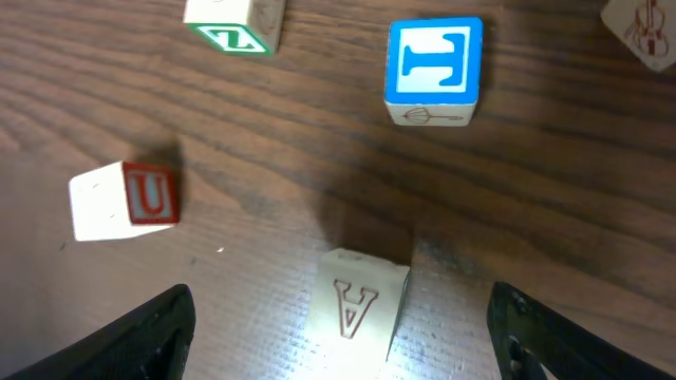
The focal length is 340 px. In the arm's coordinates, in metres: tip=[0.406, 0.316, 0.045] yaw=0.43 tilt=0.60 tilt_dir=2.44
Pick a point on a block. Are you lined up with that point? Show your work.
Block: pixel (358, 301)
Spot straight below the gripper: (352, 298)
Offset right in the image ≈ 0.002 m
Offset up in the image ≈ -0.001 m
Image right, in the arm's axes = (cos(yaw), sin(yaw)) = (cos(0.43), sin(0.43)) = (0.909, 0.417)
Image up, in the arm's axes = (-sin(yaw), cos(yaw)) = (-0.417, 0.909)
Move = offset right * image right + offset up * image up = 0.002 * (0.909, 0.417) + (-0.001) * (-0.417, 0.909) = (0.002, 0.000) m
New position = tip + move = (0.406, 0.316) + (0.002, 0.000) = (0.408, 0.316) m
Length of the move = sqrt(0.002^2 + 0.000^2) = 0.002 m
Lined up (within 0.02 m)? 0.002 < 0.02, so yes
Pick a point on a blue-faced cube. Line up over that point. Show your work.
Blue-faced cube: pixel (433, 63)
Spot straight below the gripper: (352, 298)
Offset right in the image ≈ 0.028 m
Offset up in the image ≈ 0.077 m
Image right, in the arm's axes = (cos(yaw), sin(yaw)) = (cos(0.43), sin(0.43)) = (0.909, 0.417)
Image up, in the arm's axes = (-sin(yaw), cos(yaw)) = (-0.417, 0.909)
Move = offset right * image right + offset up * image up = 0.028 * (0.909, 0.417) + 0.077 * (-0.417, 0.909) = (-0.007, 0.082) m
New position = tip + move = (0.406, 0.316) + (-0.007, 0.082) = (0.399, 0.398) m
Length of the move = sqrt((-0.007)^2 + 0.082^2) = 0.082 m
Already lined up (within 0.02 m)? 0.082 >= 0.02, so no
